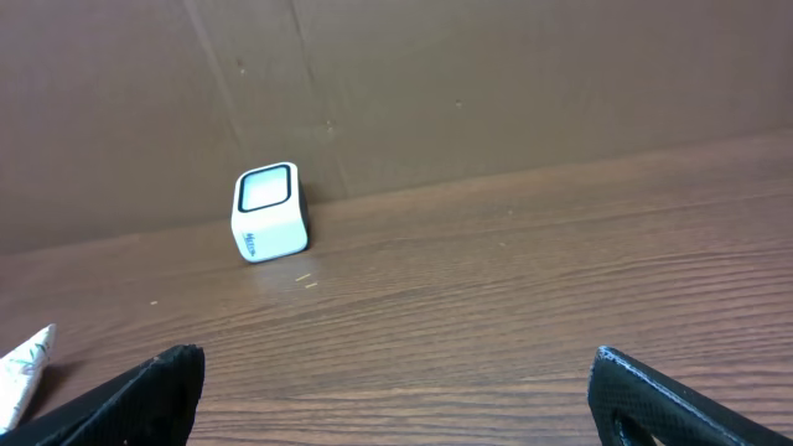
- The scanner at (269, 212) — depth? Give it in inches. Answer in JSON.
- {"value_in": 19.8}
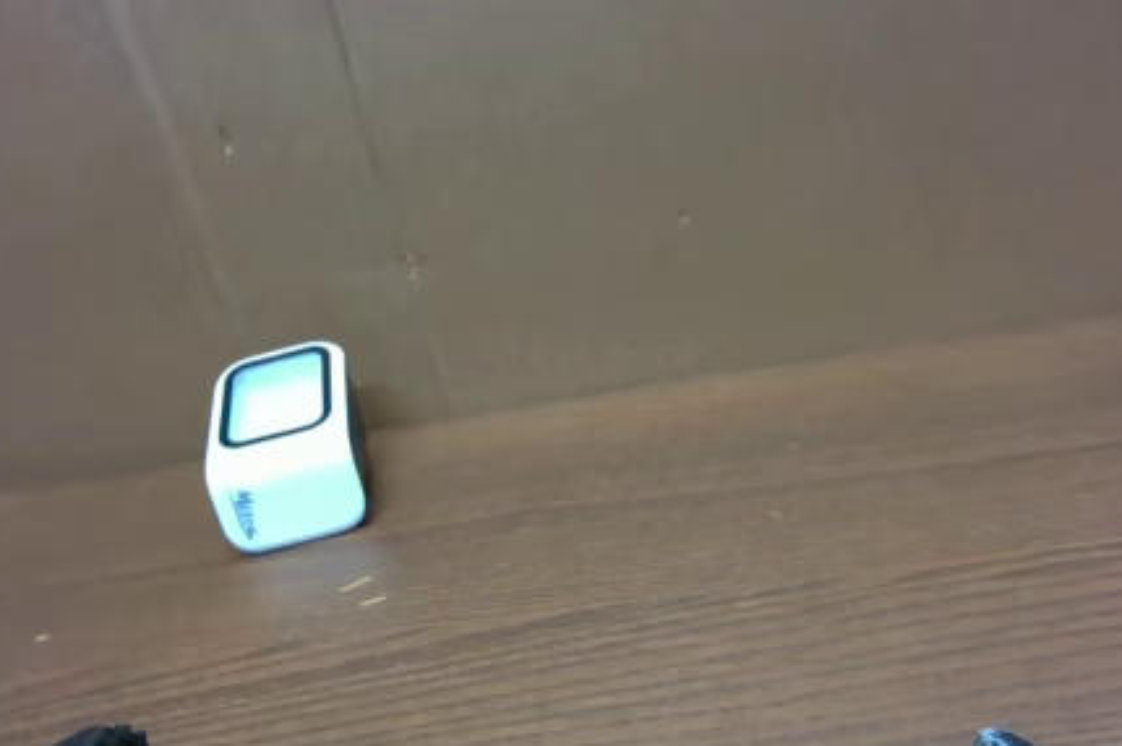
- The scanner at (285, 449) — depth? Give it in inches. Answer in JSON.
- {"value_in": 19.8}
